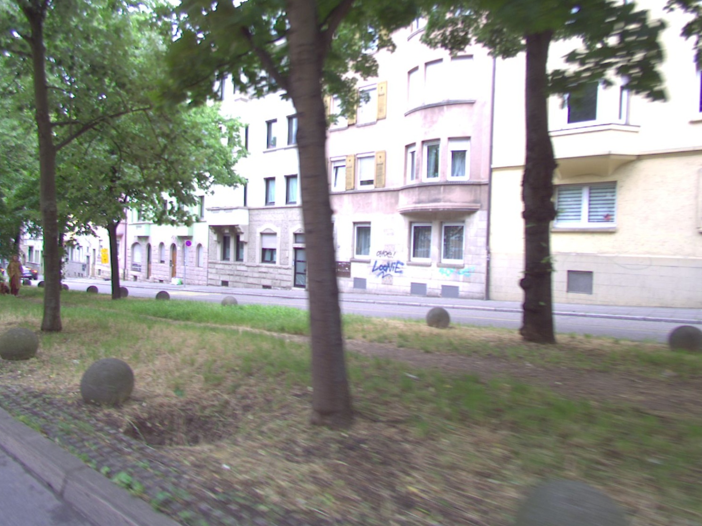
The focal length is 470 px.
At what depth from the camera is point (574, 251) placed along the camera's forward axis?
1677 centimetres

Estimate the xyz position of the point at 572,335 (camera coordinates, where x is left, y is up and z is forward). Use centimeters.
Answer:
(-376, -119, 829)

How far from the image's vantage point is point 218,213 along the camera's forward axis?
2838 centimetres

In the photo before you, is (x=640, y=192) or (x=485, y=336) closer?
(x=485, y=336)

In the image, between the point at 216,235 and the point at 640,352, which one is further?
the point at 216,235

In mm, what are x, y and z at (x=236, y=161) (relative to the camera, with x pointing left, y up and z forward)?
(4653, 4023, 18853)

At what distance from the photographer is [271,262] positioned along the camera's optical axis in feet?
88.2

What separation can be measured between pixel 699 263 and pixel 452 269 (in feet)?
25.8

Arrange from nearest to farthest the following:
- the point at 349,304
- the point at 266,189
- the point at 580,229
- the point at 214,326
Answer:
the point at 214,326
the point at 580,229
the point at 349,304
the point at 266,189

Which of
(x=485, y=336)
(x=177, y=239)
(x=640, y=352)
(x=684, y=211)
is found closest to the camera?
(x=640, y=352)

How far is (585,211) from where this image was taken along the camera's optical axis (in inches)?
662

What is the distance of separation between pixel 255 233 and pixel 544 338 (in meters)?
21.9

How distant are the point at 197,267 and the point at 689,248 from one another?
2679 centimetres

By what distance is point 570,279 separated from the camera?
1684cm

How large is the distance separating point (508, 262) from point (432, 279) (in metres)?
3.31

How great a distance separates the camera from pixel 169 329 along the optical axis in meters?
9.35

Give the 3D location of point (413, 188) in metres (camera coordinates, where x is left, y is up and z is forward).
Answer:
(-2.61, 3.03, 19.96)

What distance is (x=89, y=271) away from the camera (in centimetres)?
4635

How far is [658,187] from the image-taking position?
15.3 metres

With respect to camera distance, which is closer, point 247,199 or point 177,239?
point 247,199

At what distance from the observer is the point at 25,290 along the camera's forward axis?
23637mm

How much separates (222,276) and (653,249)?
2256 cm

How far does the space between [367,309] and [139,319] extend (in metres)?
7.64
